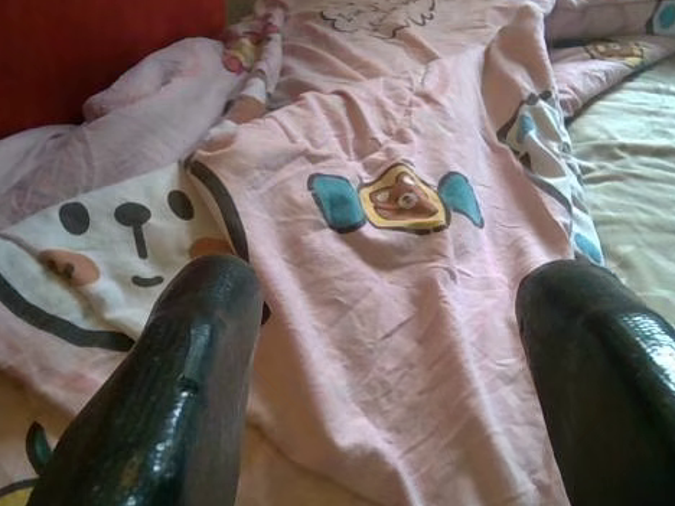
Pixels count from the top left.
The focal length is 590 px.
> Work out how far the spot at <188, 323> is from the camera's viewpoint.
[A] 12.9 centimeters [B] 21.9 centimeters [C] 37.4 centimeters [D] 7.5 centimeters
[D]
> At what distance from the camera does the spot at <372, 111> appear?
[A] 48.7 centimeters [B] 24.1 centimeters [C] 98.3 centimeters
[A]
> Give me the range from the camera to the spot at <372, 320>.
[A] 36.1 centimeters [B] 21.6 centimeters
[A]
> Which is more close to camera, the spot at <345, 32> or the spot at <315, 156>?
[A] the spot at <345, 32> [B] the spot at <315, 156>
[B]
